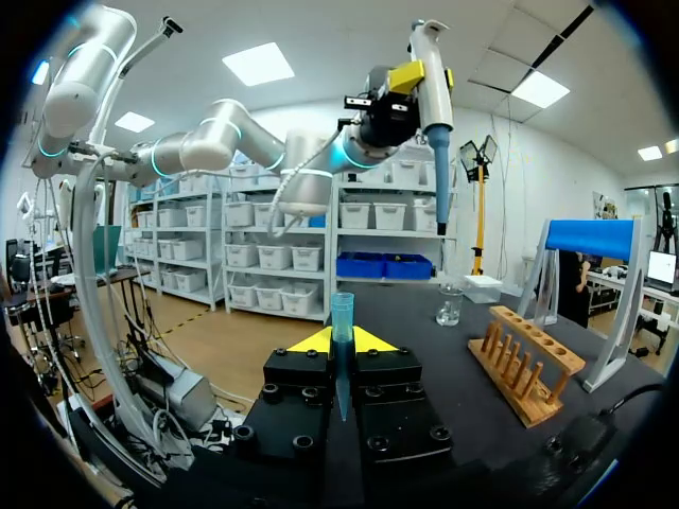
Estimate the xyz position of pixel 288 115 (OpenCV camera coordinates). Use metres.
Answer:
(-0.725, -1.720, 2.475)

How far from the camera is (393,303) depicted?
0.653 meters

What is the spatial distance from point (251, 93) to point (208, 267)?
2192mm

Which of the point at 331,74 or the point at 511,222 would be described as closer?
the point at 331,74

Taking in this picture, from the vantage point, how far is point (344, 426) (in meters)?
0.198

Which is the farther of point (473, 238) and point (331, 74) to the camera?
point (473, 238)

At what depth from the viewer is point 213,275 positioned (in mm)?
2389

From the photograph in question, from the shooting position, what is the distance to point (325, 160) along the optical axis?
400mm

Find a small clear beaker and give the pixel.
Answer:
(449, 308)

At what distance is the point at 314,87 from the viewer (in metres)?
2.141

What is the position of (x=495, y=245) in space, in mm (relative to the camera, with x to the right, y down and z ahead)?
(1826, -28, 2248)

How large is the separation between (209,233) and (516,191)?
371.8cm

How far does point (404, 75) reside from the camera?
0.151m

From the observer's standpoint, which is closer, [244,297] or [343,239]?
[244,297]

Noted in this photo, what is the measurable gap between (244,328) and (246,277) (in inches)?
29.93

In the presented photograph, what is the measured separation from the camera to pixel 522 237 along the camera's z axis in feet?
7.230

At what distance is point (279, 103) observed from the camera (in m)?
2.477

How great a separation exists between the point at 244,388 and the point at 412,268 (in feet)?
5.230
